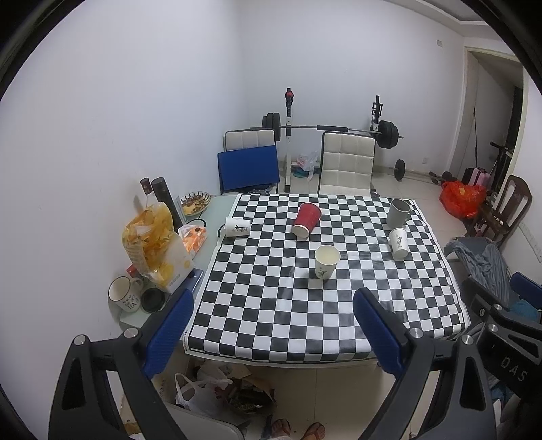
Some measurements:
1. What size is the red cup near (x=307, y=217) along its longest edge?
14.0 centimeters
2. camera to the white mug near (x=124, y=298) distance pls
47.3 centimeters
3. Tell me how far it is between the grey mug near (x=398, y=213) and the white mug near (x=124, y=298).
98.2 centimeters
4. Tell me the width of the red cup near (x=307, y=217) in the real world.
7.5 centimeters
5. Do you know how wide the white paper cup near (x=326, y=261) is?
6.7 centimeters
6. Can you tell me whether the snack bag or the plate is closer to the camera?
the snack bag
